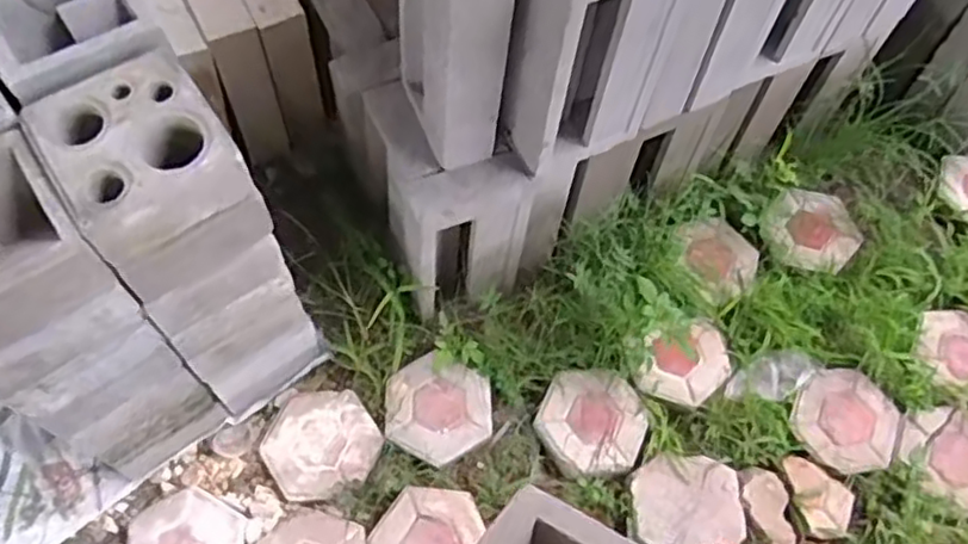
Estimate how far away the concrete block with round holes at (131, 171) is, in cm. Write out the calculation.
Opposite edges: (139, 56), (248, 245)
Physical size ≈ 27.4 cm
Apparent size = √((248 - 139)² + (245 - 56)²) = 218 px
Focal length ≈ 770 px
Depth = focal length · physical size / apparent size = 770 · 27.4 / 218 = 96.8 cm
